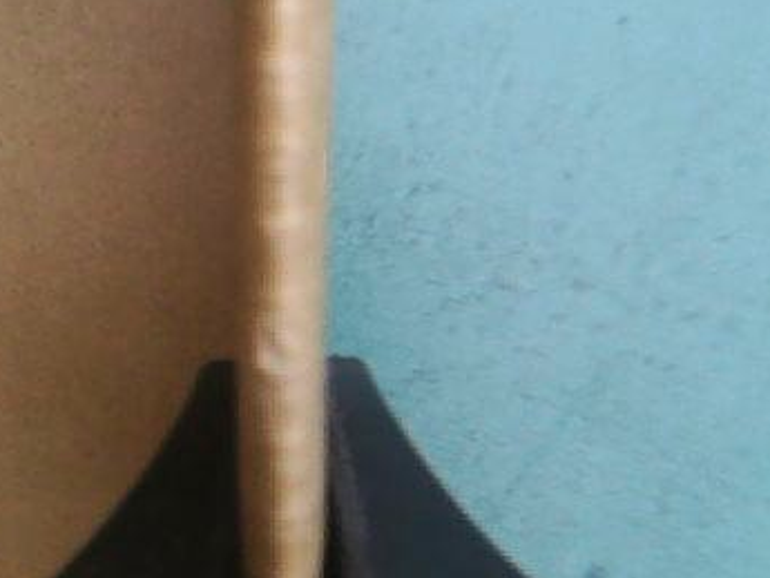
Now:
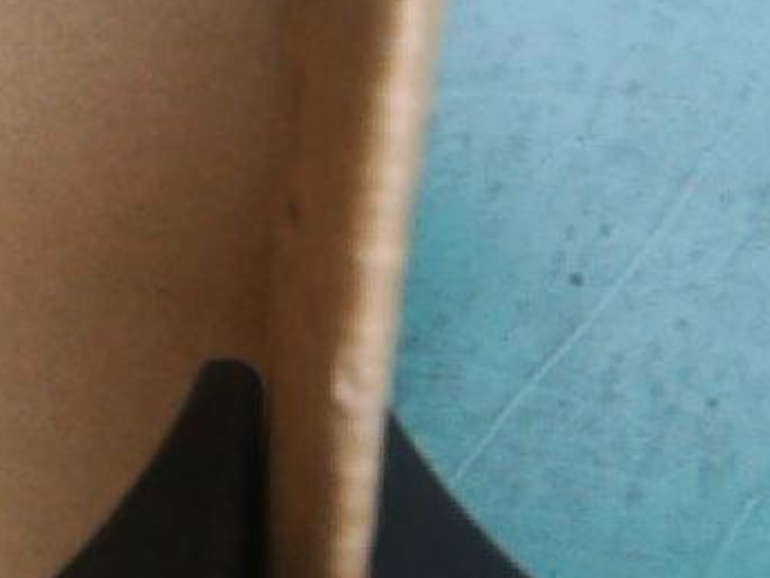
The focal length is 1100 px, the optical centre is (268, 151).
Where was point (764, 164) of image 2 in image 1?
[366, 194]
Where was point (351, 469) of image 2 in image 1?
moved
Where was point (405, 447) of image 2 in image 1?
on the gripper
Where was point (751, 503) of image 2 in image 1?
hidden
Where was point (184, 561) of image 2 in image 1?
on the gripper
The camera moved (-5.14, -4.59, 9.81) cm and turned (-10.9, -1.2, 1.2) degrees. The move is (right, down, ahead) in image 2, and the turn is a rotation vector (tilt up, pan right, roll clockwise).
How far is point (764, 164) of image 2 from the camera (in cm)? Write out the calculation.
Match in image 1: (366, 194)
Lens distortion: small
Without the rotation = (366, 194) rotated by (10.9, 1.2, -1.2) degrees = (389, -19)
Parallax in x = 389 − 764 = -375 px
Pixels from centre = 389 − 268 = 121 px
Depth = (focal length × move right − pixels from centre × move ahead) / parallax = (1100 × (-5.14) − 121 × 9.81) / (-375) = (-5654 − 1187.01) / (-375) = -6841.01 / (-375) = 18.2 cm
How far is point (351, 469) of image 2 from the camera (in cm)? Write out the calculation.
Match in image 1: it moved, so can't triangulate
Depth by eye ≈ 8.6 cm
